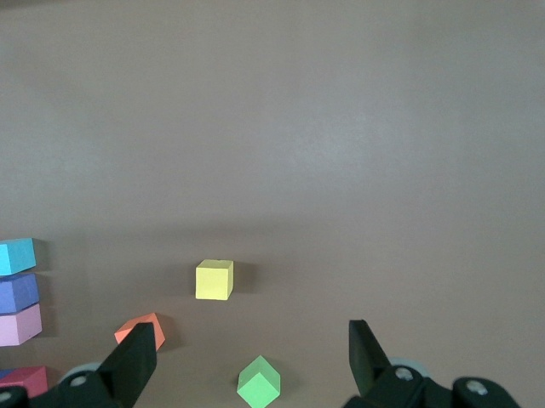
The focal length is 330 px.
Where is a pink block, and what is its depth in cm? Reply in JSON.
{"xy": [20, 326], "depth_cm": 62.8}
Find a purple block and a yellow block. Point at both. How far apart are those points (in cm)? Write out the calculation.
Purple block: at (18, 288), depth: about 62.9 cm
Yellow block: at (215, 272), depth: about 59.6 cm
Difference in the image plane: about 38.8 cm
Depth difference = 62.9 - 59.6 = 3.3 cm
Straight-line distance = sqrt(difference in the image plane^2 + depth difference^2) = sqrt(38.8^2 + 3.3^2) = 38.9 cm
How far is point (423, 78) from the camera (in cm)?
61.4
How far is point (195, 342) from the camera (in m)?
0.674
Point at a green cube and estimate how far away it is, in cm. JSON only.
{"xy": [258, 388], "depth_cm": 62.0}
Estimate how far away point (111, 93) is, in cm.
63.7
